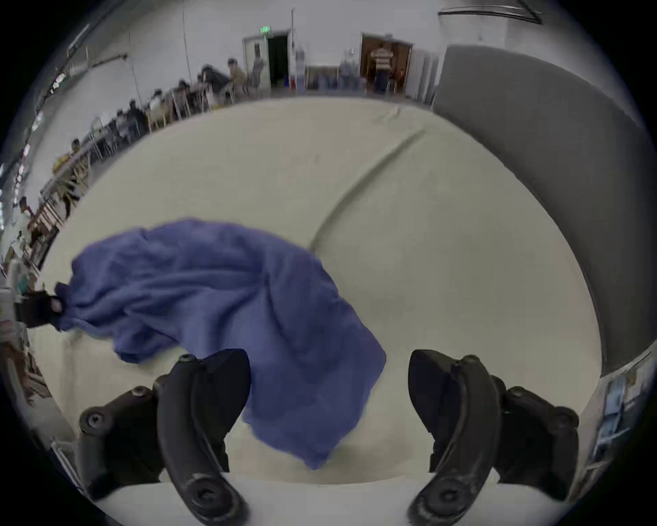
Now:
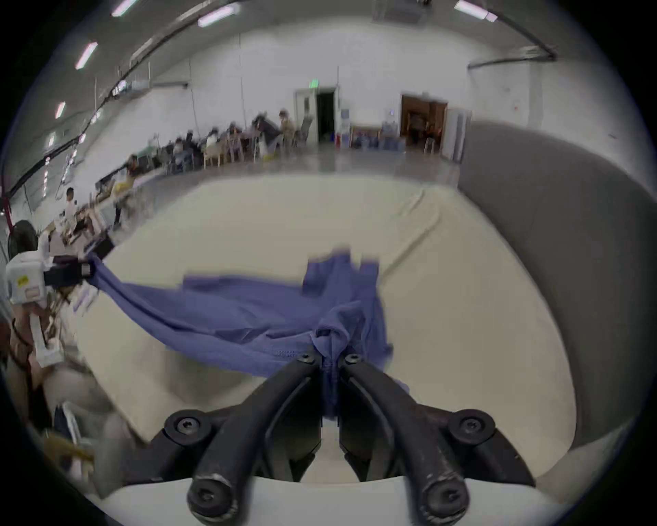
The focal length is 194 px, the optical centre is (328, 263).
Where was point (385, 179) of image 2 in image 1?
[353, 98]
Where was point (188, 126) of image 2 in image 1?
[130, 95]
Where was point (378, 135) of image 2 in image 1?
[336, 75]
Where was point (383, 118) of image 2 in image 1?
[342, 57]
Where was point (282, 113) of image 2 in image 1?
[231, 61]
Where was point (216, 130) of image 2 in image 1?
[159, 92]
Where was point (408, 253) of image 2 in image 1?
[402, 149]
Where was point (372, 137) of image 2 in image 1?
[330, 78]
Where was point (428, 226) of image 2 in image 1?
[415, 131]
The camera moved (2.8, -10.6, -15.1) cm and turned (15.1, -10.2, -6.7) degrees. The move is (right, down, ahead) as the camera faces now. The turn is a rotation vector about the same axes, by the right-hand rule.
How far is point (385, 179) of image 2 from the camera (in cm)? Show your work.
In image 1: (353, 98)
Lens distortion: too large to triangulate
Depth ≈ 110.4 cm
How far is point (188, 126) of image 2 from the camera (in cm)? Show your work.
In image 1: (130, 95)
Lens distortion: too large to triangulate
Depth ≈ 537.3 cm
